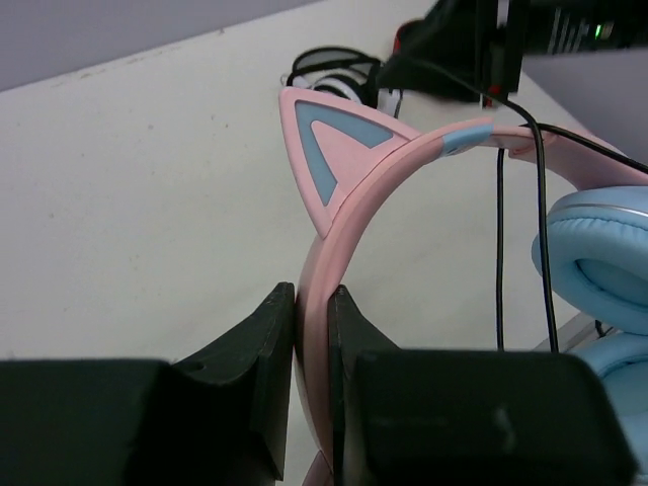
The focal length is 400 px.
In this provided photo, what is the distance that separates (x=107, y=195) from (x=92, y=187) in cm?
2.5

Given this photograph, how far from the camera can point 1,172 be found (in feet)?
1.670

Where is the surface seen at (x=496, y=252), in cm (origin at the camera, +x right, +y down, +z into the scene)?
(23.1, 0.6, 53.7)

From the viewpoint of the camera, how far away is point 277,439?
96mm

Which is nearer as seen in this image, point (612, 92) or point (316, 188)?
point (316, 188)

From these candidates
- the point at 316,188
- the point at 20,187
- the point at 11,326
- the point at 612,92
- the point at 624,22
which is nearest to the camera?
the point at 316,188

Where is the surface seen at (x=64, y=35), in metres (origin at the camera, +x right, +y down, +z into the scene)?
(-0.376, -0.304, 0.560)

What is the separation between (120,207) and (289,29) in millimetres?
439

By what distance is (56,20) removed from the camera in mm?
540

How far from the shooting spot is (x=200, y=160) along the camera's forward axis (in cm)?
55.3

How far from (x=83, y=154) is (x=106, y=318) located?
9.61 inches

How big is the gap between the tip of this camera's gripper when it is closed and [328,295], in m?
0.021

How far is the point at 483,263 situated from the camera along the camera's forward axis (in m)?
0.527

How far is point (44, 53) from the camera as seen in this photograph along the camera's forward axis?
564 millimetres

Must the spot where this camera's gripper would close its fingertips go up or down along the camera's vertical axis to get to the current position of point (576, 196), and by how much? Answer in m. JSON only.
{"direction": "up", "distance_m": 0.040}

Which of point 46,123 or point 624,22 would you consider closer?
point 624,22

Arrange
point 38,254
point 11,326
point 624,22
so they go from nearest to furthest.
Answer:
point 624,22
point 11,326
point 38,254

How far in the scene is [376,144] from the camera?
146 mm

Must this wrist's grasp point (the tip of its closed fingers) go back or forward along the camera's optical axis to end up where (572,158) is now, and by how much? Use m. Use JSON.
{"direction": "forward", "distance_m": 0.022}

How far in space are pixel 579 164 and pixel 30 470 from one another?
0.203 m

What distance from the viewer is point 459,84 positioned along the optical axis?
0.928 ft

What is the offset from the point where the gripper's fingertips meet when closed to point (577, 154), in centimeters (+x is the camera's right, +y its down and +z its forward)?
(11.4, -5.7, 1.9)

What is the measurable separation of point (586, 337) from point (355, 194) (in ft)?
1.621

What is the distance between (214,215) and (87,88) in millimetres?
301

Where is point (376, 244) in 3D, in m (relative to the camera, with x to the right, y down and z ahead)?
(0.065, -0.005, 0.523)

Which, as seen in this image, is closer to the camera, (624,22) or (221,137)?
(624,22)

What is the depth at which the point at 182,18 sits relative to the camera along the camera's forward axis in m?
0.636
